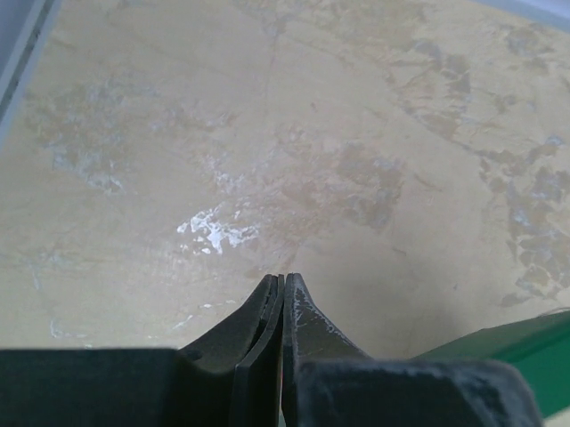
Q: Less than 91 cm between the lens and the spot at pixel 549,310?
[A] Yes [B] No
A: A
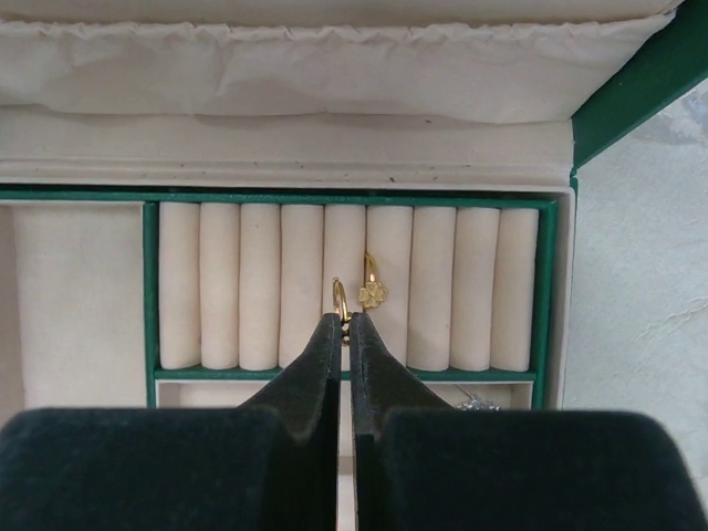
Q: Less than 30 cm between the lens and the spot at pixel 207,180?
[A] Yes [B] No
A: A
